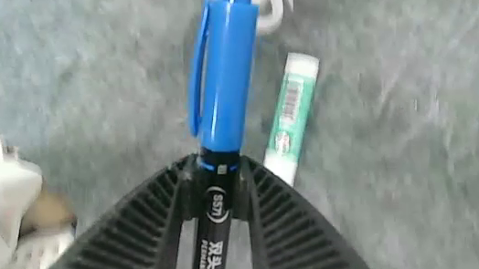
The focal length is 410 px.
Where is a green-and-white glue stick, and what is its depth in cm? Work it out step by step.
Position in the image: (302, 69)
Opposite edges: (274, 114), (306, 121)
Size in the image = sqrt((306 - 274)^2 + (121 - 114)^2) = 33 px
Physical size ≈ 2.0 cm
Depth = focal length * physical size / size in the image = 410 * 2.0 / 33 = 24.8 cm
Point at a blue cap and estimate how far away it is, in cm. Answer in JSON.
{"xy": [228, 19], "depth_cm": 10.7}
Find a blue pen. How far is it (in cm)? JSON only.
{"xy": [226, 37], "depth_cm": 10.8}
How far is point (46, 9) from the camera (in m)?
0.267
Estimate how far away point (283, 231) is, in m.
0.099
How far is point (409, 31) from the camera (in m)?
0.261
